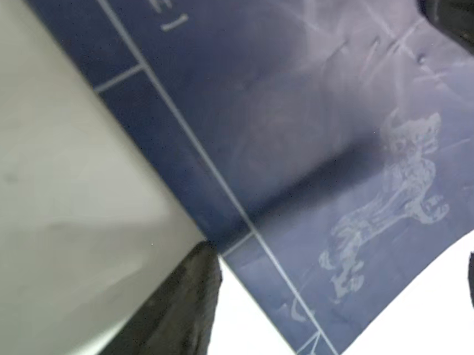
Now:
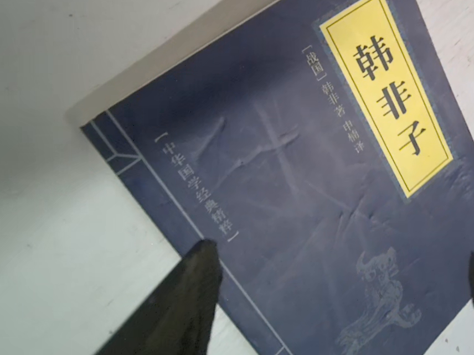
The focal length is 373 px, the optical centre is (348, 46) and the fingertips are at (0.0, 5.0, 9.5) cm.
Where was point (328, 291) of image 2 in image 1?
[331, 153]
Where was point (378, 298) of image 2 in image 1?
[400, 180]
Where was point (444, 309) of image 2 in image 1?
out of view
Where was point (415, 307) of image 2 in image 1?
[443, 200]
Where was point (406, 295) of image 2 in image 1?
[437, 182]
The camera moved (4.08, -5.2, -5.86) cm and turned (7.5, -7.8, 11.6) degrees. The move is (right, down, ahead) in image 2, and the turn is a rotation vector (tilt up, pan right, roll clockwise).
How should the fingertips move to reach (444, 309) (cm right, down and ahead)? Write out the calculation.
Match in image 1: out of view, so can't triangulate
Estimated depth ≈ 19.6 cm
Right of the camera ≈ 5.1 cm
Down from the camera ≈ 13.0 cm
Offset = (right, down, depth) - fingertips = (5.1, 13.0, 19.6) - (0.0, 5.0, 9.5) = (5.1, 8.0, 10.1) cm
Is that point where the fingertips would close? no
